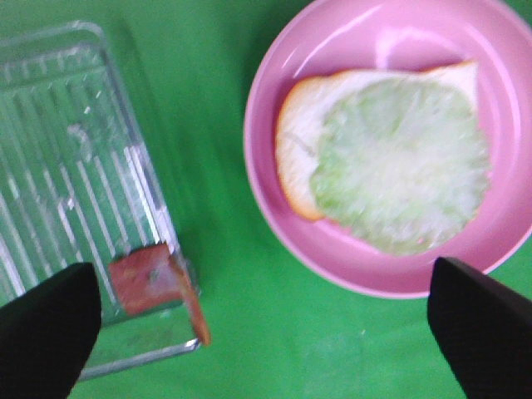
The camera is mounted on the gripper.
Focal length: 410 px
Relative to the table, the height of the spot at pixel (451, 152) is 2.5cm.
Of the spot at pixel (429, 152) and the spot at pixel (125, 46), the spot at pixel (125, 46) is lower.
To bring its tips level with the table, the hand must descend 15.7cm.
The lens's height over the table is 26.9cm.
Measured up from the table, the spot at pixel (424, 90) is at 2.3cm.
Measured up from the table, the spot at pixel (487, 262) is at 2.9cm.
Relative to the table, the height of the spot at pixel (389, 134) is 2.3cm.
